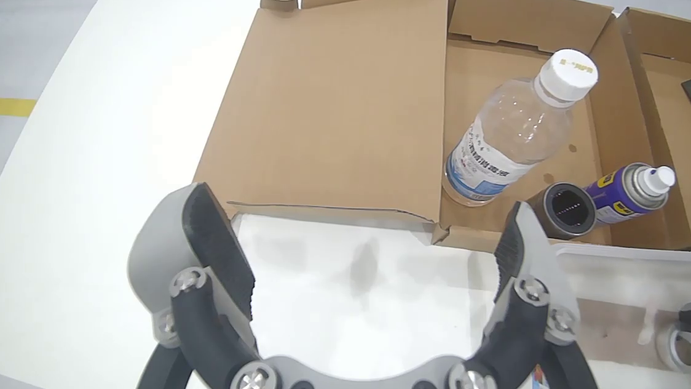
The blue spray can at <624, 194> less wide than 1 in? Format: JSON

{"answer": false}

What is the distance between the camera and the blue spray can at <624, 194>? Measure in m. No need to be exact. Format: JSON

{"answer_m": 0.24}

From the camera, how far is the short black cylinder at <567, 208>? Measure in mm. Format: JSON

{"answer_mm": 271}

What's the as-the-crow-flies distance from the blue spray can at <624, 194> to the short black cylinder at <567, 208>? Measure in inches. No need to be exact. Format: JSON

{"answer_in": 2}

